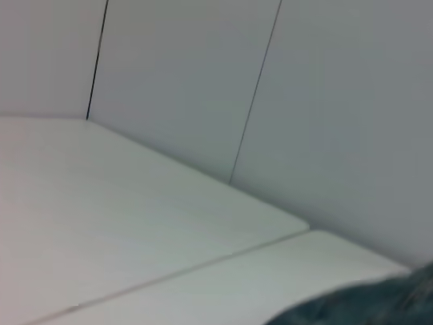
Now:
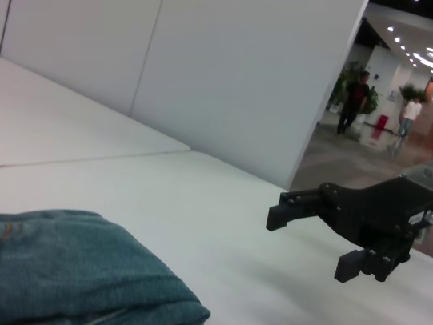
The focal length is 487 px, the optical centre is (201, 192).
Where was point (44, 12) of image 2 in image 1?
[132, 68]
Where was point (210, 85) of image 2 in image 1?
[333, 145]
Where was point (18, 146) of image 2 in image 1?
[95, 265]
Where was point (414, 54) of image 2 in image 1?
out of view
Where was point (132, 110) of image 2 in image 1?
[233, 175]
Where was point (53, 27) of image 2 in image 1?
[142, 84]
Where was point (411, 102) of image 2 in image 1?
out of view
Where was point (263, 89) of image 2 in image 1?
[408, 149]
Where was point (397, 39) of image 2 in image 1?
out of view
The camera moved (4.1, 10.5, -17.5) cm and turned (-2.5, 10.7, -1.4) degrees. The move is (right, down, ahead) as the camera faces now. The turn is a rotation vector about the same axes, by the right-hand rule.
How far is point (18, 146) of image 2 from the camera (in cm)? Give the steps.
Same point in image 1: (95, 265)
Lens distortion: small
Without the rotation = (95, 265) rotated by (2.5, -10.7, 1.4) degrees = (-6, 243)
Parallax in y = 243 - 146 = 97 px
Pixels from centre = 243 - 192 = 51 px
Depth = (focal length × move down - pixels from centre × move ahead) / parallax = (487 × 10.5 - 51 × (-17.5)) / 97 = (5113.5 - (-892.5)) / 97 = 6006 / 97 = 61.9 cm
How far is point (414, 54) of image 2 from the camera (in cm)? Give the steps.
Same point in image 1: out of view, so can't triangulate
Estimated depth ≈ 434.4 cm
